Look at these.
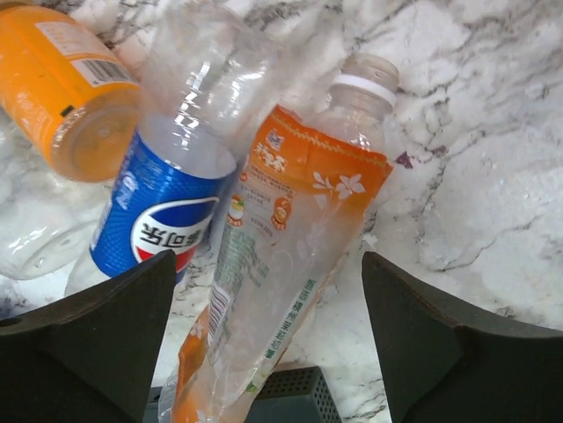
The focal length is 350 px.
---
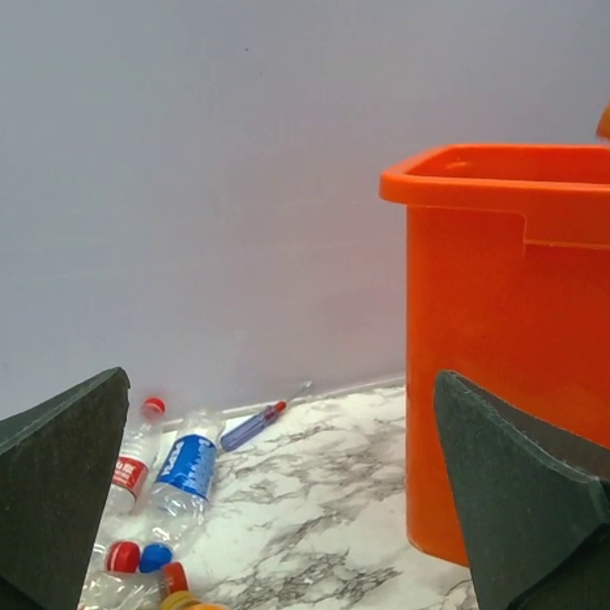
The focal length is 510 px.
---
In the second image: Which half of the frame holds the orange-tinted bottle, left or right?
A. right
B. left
B
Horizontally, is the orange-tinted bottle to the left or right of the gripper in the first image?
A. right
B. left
B
